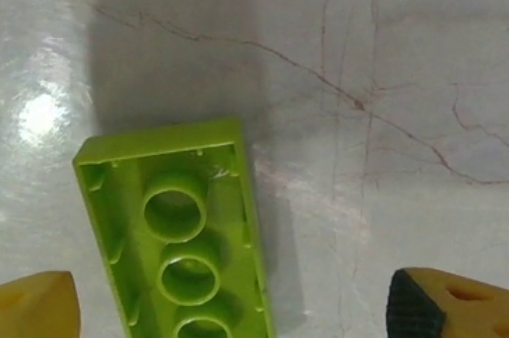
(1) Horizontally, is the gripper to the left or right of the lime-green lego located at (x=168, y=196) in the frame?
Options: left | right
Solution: right
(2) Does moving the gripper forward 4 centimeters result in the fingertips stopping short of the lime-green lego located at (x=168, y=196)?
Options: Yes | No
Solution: No
